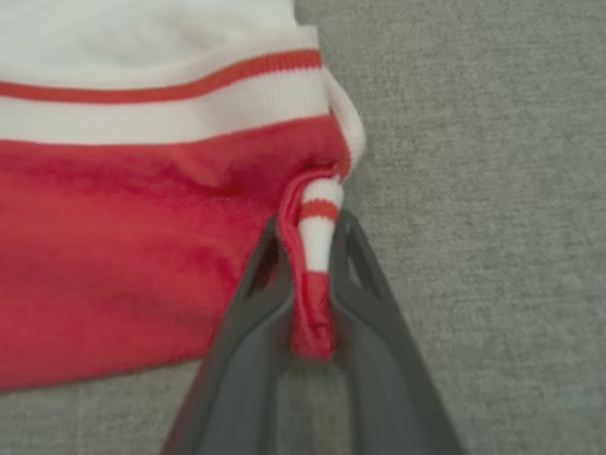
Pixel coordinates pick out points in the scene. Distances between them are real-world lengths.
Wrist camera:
Give me the direct distance from the point at 510,19 to the point at 64,284. A rough figure will do. Reply in plain English.
About 5 inches, straight-line.
quick check: the point at 64,284 or the point at 558,78 closer to cam? Reply in plain English.
The point at 64,284 is closer to the camera.
Give me the depth of the point at 177,199. A rough figure will do. Reply in plain English.
The point at 177,199 sits about 5 inches away.
Give me the range from the camera to the point at 510,19. A rough figure will do. Reply in plain English.
The camera is 6 inches from the point at 510,19.
